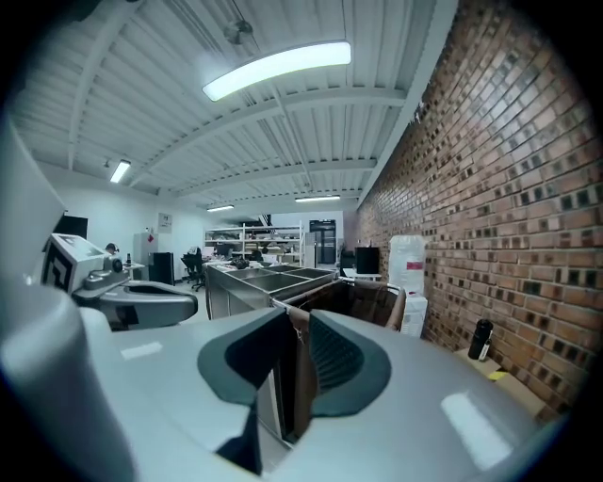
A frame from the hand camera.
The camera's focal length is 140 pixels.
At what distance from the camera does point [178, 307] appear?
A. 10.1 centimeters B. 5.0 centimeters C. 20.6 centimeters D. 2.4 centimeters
A
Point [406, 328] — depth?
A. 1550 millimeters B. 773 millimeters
B
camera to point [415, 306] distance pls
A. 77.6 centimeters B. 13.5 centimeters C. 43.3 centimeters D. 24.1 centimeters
A
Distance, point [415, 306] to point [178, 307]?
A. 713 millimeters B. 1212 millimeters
B
